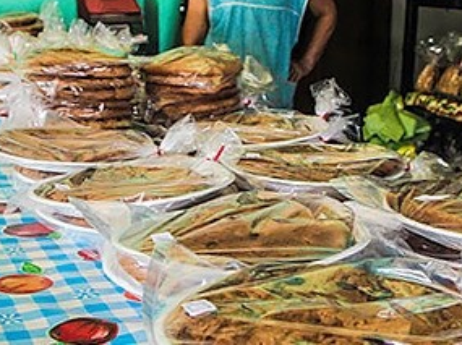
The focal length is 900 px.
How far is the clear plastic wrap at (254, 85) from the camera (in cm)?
226.0
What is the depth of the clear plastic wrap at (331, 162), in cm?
154.4
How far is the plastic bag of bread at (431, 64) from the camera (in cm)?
295.3
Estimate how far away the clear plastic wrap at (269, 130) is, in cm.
187.0
